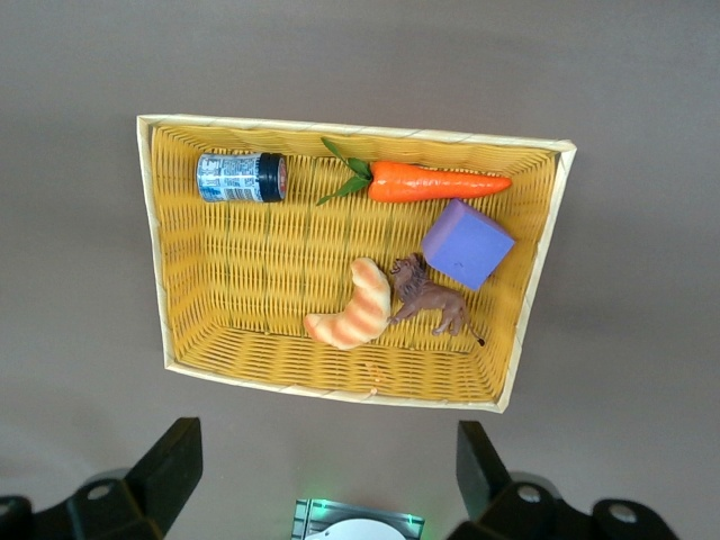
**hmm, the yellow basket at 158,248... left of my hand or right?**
Confirmed: left.

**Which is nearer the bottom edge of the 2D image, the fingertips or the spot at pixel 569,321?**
The fingertips are nearer the bottom of the 2D image than the spot at pixel 569,321.

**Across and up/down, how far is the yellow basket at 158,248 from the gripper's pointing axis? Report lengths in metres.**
You'd move 0.192 m left and 0.051 m up.

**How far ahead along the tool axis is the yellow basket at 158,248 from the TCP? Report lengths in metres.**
Roughly 0.282 m.

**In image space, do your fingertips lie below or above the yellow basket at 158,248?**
In the photo, the fingertips are below the yellow basket at 158,248.

